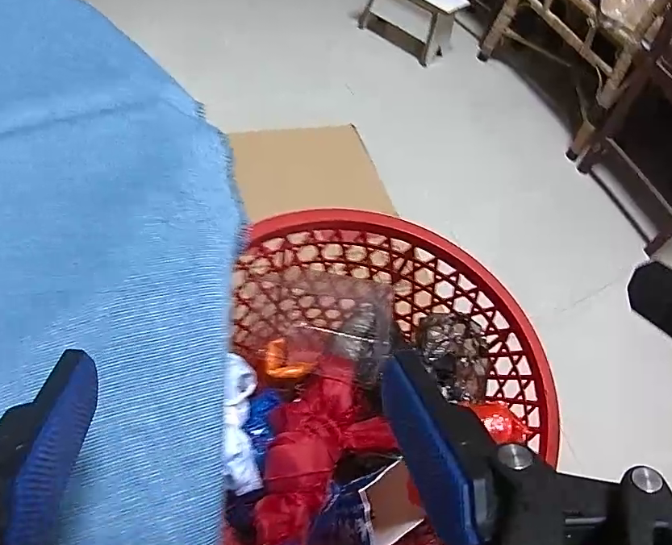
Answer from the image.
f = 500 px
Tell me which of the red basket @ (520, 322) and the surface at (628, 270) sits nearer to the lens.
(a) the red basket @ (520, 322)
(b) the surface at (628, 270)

a

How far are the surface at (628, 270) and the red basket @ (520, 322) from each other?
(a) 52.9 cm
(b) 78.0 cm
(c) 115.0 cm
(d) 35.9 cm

c

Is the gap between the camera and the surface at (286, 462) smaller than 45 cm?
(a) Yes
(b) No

a

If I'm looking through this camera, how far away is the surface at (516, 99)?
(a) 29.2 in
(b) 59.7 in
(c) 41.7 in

b

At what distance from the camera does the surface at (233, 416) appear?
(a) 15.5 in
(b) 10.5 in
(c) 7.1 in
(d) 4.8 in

b

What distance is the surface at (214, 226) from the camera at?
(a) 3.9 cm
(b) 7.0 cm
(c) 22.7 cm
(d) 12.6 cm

c

